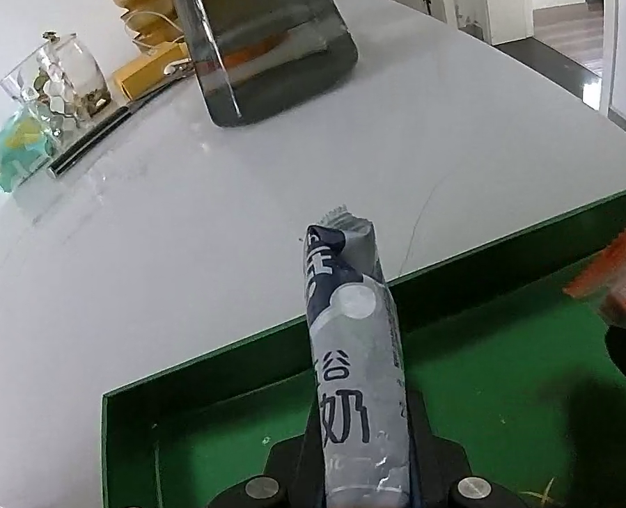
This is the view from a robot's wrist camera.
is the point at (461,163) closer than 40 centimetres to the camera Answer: yes
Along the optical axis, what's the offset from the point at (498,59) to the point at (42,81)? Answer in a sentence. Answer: Relative to the point at (498,59), the point at (42,81) is further back by 15.6 centimetres.
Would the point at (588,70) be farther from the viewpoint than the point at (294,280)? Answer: yes
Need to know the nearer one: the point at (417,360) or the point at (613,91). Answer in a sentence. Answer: Of the point at (417,360) and the point at (613,91), the lower depth value goes to the point at (417,360).
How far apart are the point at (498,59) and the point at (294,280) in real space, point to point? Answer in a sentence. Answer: distance from the point at (498,59) to the point at (294,280) is roughly 23.9 centimetres
